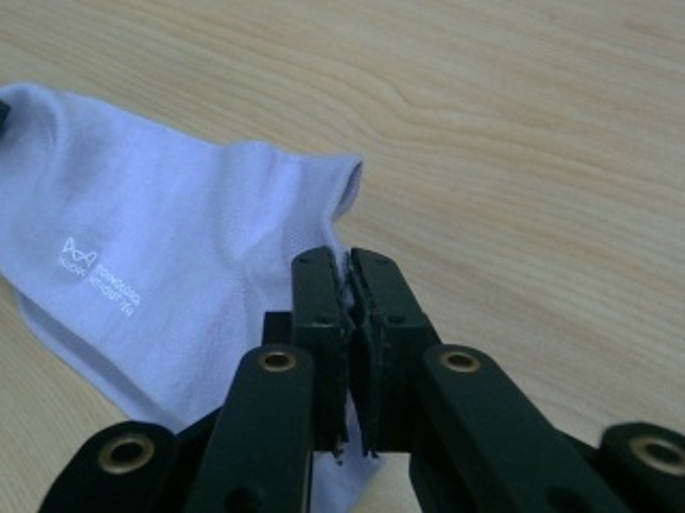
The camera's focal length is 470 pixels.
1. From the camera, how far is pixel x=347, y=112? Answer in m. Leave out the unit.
0.239
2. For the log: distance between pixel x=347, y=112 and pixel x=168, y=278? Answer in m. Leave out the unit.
0.142
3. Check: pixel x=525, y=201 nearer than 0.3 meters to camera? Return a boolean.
true
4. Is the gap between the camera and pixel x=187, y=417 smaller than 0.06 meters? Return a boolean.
false
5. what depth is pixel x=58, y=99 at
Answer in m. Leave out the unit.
0.162
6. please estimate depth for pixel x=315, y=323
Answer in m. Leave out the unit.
0.076
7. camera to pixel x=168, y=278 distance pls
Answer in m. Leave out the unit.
0.135
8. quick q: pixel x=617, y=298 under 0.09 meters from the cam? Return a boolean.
false
